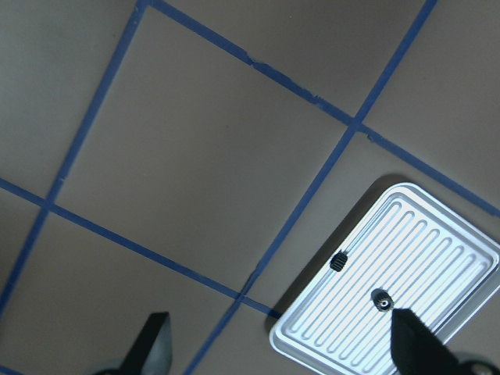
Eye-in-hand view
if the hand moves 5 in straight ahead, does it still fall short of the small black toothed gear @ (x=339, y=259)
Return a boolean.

true

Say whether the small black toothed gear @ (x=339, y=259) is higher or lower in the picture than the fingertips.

higher

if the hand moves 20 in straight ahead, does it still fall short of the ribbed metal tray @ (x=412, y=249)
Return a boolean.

false

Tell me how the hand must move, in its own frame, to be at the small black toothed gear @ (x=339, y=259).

3.4 in to the right, then 1.8 in down, then 9.6 in forward

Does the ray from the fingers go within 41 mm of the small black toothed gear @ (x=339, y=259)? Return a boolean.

false

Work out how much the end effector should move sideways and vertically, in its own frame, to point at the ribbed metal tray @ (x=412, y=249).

6.8 in to the right, then 1.5 in down

